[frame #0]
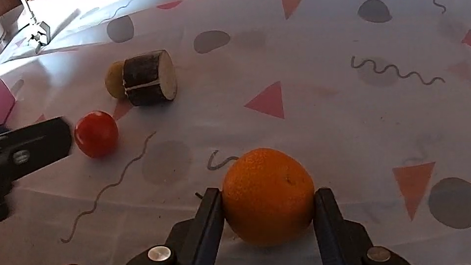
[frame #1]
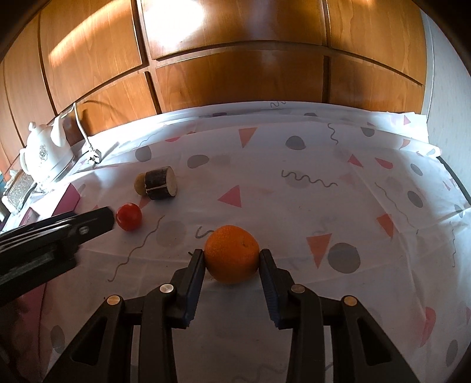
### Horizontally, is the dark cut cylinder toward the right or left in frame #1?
Left.

